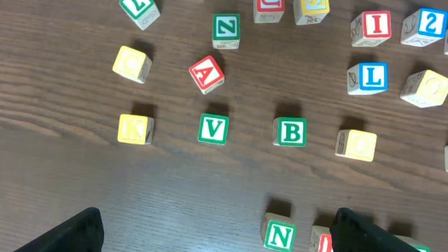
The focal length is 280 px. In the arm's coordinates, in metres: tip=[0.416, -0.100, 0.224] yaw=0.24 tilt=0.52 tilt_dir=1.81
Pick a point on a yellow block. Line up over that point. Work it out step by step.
Yellow block: at (131, 131)
Spot straight below the gripper: (213, 169)
Error right in the picture ~ -0.088 m
Error up in the picture ~ 0.042 m
Picture right, in the arm's axes = (cos(yaw), sin(yaw)) = (cos(0.24), sin(0.24)) = (0.971, 0.238)
Picture up, in the arm's axes = (-sin(yaw), cos(yaw)) = (-0.238, 0.971)
Move = error right * picture right + error up * picture up = -0.088 * (0.971, 0.238) + 0.042 * (-0.238, 0.971) = (-0.095, 0.020) m
New position = tip + move = (0.416, -0.100) + (-0.095, 0.020) = (0.321, -0.080) m
Length of the move = sqrt((-0.095)**2 + 0.020**2) = 0.097 m
Lined up before the move (within 0.02 m)? 0.097 >= 0.02, so no
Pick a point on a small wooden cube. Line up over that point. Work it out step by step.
Small wooden cube: at (426, 90)
Spot straight below the gripper: (213, 169)
Error right in the picture ~ 0.226 m
Error up in the picture ~ 0.086 m
Picture right, in the arm's axes = (cos(yaw), sin(yaw)) = (cos(0.24), sin(0.24)) = (0.971, 0.238)
Picture up, in the arm's axes = (-sin(yaw), cos(yaw)) = (-0.238, 0.971)
Move = error right * picture right + error up * picture up = 0.226 * (0.971, 0.238) + 0.086 * (-0.238, 0.971) = (0.199, 0.137) m
New position = tip + move = (0.416, -0.100) + (0.199, 0.137) = (0.615, 0.037) m
Length of the move = sqrt(0.199**2 + 0.137**2) = 0.242 m
Lined up before the move (within 0.02 m)? 0.242 >= 0.02, so no
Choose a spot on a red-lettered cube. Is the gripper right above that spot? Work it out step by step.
Red-lettered cube: at (206, 72)
Spot straight below the gripper: (213, 169)
Error right in the picture ~ -0.009 m
Error up in the picture ~ 0.105 m
Picture right, in the arm's axes = (cos(yaw), sin(yaw)) = (cos(0.24), sin(0.24)) = (0.971, 0.238)
Picture up, in the arm's axes = (-sin(yaw), cos(yaw)) = (-0.238, 0.971)
Move = error right * picture right + error up * picture up = -0.009 * (0.971, 0.238) + 0.105 * (-0.238, 0.971) = (-0.034, 0.100) m
New position = tip + move = (0.416, -0.100) + (-0.034, 0.100) = (0.382, 0.000) m
Length of the move = sqrt((-0.034)**2 + 0.100**2) = 0.106 m
Lined up (within 0.02 m)? 0.106 >= 0.02, so no
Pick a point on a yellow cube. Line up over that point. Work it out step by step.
Yellow cube: at (355, 143)
Spot straight below the gripper: (213, 169)
Error right in the picture ~ 0.149 m
Error up in the picture ~ 0.029 m
Picture right, in the arm's axes = (cos(yaw), sin(yaw)) = (cos(0.24), sin(0.24)) = (0.971, 0.238)
Picture up, in the arm's axes = (-sin(yaw), cos(yaw)) = (-0.238, 0.971)
Move = error right * picture right + error up * picture up = 0.149 * (0.971, 0.238) + 0.029 * (-0.238, 0.971) = (0.138, 0.064) m
New position = tip + move = (0.416, -0.100) + (0.138, 0.064) = (0.554, -0.036) m
Length of the move = sqrt(0.138**2 + 0.064**2) = 0.152 m
Lined up before the move (within 0.02 m)? 0.152 >= 0.02, so no
